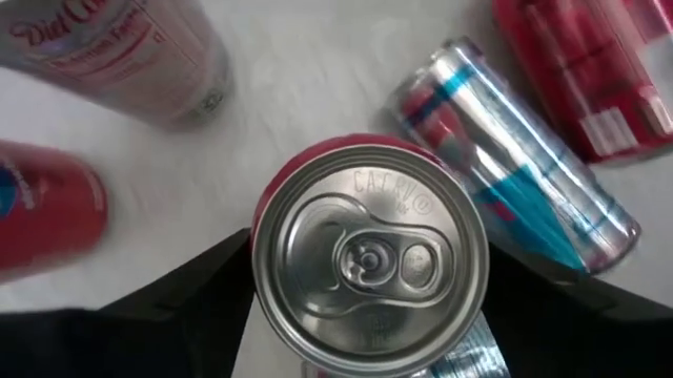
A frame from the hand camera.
The straight-line distance between the gripper tips and the red can seen at column 53, row 192 is 13.8cm.
